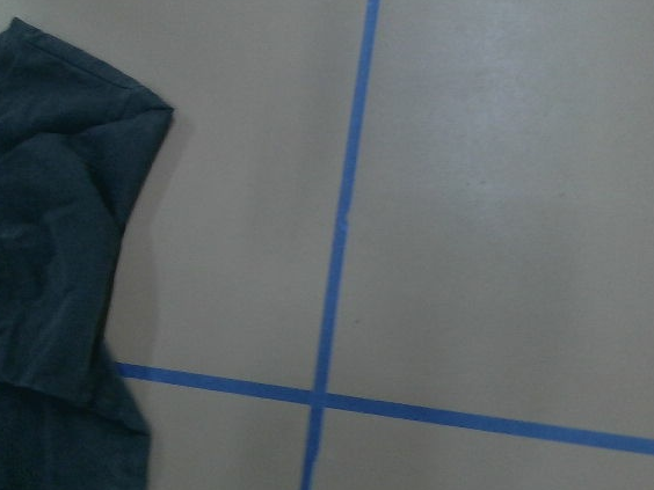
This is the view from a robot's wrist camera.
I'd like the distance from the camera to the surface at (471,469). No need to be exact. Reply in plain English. Looking through the camera, the surface at (471,469) is about 35 centimeters away.
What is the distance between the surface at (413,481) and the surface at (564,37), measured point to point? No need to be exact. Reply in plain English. The vector from the surface at (413,481) to the surface at (564,37) has a length of 34 centimeters.
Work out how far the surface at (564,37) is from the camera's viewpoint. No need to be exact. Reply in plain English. From where the picture was taken, the surface at (564,37) is about 41 centimeters away.
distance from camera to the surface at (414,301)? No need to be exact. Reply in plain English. Seen from the camera, the surface at (414,301) lies at a depth of 38 centimeters.
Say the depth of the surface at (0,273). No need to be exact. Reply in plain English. The distance between the lens and the surface at (0,273) is 43 centimeters.
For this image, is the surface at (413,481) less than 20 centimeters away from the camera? no
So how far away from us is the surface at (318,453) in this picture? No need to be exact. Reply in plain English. The z-distance from the camera to the surface at (318,453) is 37 centimeters.
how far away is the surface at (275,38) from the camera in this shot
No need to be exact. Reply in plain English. The estimated depth of the surface at (275,38) from the camera is 45 centimeters.
